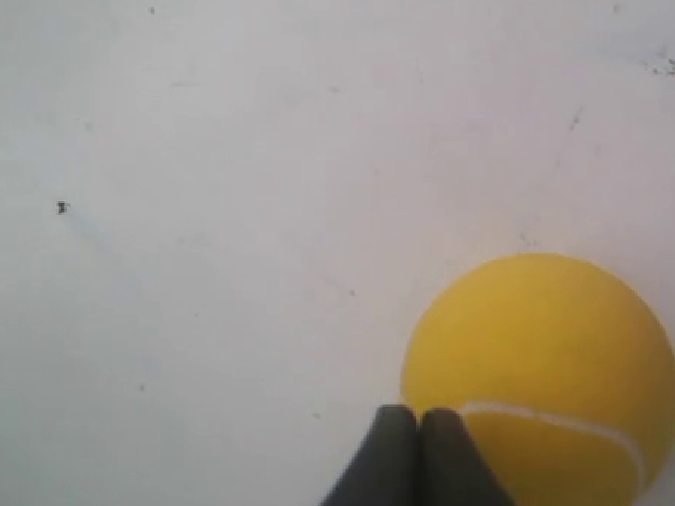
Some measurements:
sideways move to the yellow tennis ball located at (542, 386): Right: 22 mm.
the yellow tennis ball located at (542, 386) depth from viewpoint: 126 mm.
